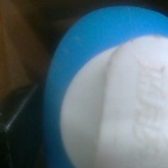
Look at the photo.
Query: The spot at pixel <16, 83> — depth (inches)? Digits only.
Result: 3.8
Query: Need the farther of the spot at pixel <4, 105> and the spot at pixel <18, 56> from the camera.
Result: spot at pixel <18, 56>
Query: Estimate how far from the lens the spot at pixel <27, 2> is. Answer in inches. Digits only.
Result: 6.0
Query: the depth at the spot at pixel <16, 67> (inches)? Digits only.
Result: 4.3
